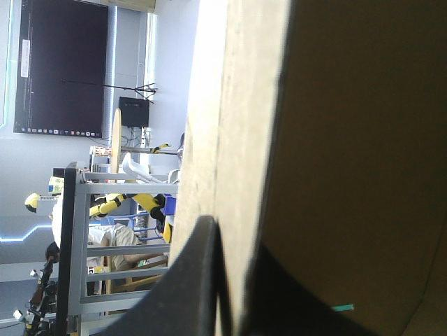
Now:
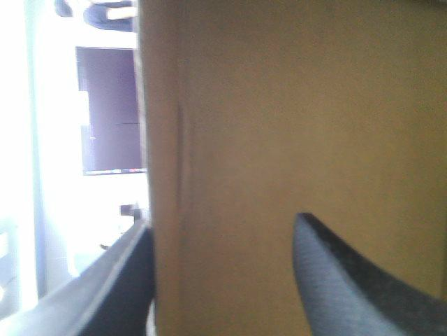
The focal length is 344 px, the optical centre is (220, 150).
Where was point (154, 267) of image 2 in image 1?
on the gripper
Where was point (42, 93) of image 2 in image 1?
out of view
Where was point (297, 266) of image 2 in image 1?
on the gripper
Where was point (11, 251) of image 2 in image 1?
out of view
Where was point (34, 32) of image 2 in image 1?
out of view
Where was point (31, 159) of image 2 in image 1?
out of view
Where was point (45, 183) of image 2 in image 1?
out of view
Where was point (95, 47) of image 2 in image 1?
out of view
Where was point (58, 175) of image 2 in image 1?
out of view
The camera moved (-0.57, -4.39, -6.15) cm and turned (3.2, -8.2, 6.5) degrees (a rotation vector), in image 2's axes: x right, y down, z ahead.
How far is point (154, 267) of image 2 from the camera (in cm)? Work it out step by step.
Same point in image 1: it moves with the camera, so can't triangulate
Estimated depth ≈ 11.1 cm
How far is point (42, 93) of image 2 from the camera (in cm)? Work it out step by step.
Same point in image 1: out of view, so can't triangulate
Estimated depth ≈ 296.1 cm
